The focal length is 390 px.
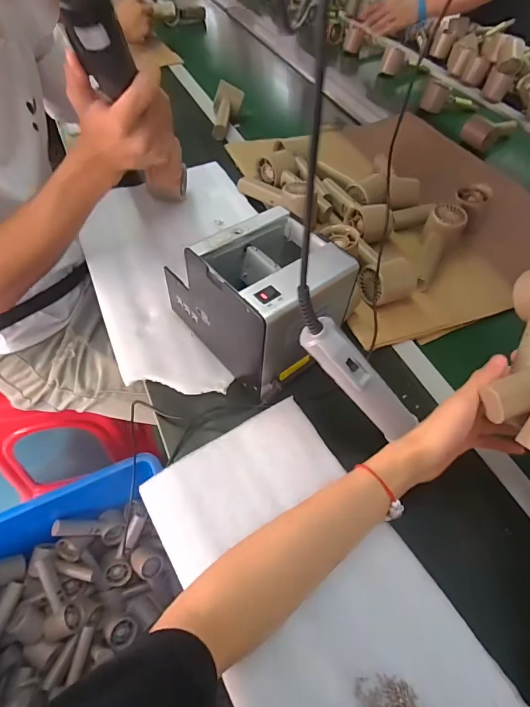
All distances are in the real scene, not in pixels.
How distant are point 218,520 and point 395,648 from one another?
178 mm

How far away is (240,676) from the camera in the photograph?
0.299m

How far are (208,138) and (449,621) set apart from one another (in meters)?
0.865

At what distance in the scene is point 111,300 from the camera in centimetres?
51.4

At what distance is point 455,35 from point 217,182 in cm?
91.1

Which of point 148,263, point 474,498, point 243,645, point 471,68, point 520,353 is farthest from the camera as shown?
point 471,68

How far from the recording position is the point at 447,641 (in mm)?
318

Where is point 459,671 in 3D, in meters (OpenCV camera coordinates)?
(0.153, 0.251, 0.308)

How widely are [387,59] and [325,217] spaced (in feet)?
2.313

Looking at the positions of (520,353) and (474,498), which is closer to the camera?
(520,353)

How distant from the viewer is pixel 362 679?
305 millimetres

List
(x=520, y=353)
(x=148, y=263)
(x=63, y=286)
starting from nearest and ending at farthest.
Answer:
(x=520, y=353), (x=148, y=263), (x=63, y=286)

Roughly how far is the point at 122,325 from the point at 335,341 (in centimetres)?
29.9

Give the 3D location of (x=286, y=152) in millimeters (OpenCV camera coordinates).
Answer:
(37, -340, 659)

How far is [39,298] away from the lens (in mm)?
640

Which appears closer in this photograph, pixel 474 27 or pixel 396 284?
pixel 396 284

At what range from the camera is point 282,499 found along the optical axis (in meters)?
0.379

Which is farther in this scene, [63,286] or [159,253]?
[63,286]

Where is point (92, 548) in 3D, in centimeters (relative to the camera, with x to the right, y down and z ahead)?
(-37.6, 42.4, 84.8)

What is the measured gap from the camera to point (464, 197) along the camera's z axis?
62.6 centimetres

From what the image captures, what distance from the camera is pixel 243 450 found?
0.405 metres

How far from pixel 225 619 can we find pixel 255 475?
141mm

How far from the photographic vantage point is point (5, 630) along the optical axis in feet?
2.399
